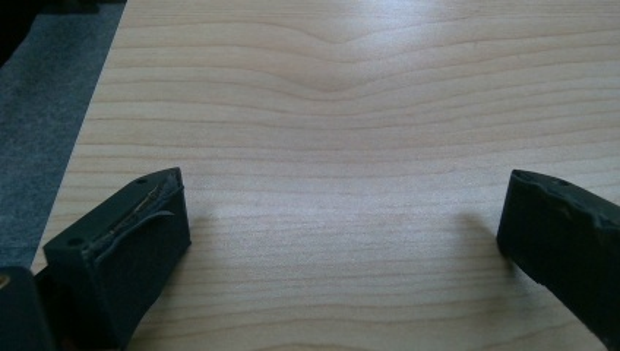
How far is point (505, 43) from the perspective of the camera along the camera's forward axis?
17.7 centimetres

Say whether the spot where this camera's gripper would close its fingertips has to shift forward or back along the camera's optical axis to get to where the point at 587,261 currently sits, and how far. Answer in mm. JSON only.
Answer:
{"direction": "back", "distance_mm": 43}

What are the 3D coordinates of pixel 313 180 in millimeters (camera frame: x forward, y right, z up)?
(142, 2, -2)

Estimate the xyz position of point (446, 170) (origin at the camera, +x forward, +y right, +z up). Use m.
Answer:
(0.143, 0.062, 0.002)

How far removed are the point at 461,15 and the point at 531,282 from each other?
0.15 metres

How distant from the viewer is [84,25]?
1.05 metres

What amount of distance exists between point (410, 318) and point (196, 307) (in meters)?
0.08

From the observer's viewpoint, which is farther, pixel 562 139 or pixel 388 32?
pixel 388 32

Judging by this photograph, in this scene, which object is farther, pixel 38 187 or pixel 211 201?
pixel 38 187

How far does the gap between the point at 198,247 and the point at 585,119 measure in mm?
192

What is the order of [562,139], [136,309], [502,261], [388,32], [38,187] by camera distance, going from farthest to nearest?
1. [38,187]
2. [388,32]
3. [562,139]
4. [502,261]
5. [136,309]

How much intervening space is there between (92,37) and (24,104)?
11.75 inches

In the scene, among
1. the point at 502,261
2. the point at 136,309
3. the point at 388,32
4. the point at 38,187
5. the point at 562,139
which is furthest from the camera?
the point at 38,187

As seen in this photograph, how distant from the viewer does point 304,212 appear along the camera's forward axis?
135 mm

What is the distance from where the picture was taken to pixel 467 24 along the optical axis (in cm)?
18.4

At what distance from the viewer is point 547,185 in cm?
8.3

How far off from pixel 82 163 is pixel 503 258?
0.621 ft

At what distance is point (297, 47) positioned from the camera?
6.97 inches

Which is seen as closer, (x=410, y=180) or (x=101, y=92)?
(x=410, y=180)

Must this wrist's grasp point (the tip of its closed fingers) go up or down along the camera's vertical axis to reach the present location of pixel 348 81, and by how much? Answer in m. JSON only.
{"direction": "up", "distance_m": 0.057}

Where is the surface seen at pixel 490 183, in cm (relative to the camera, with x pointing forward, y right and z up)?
(14.0, 8.0, -0.3)

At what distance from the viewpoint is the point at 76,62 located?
3.240 feet

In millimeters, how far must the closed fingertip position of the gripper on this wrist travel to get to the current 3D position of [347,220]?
24

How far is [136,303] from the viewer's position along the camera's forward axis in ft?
0.24

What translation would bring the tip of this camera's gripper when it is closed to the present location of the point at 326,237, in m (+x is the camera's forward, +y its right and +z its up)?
(0.017, -0.003, -0.018)

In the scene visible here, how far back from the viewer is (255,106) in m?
0.16

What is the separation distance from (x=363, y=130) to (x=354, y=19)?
78 mm
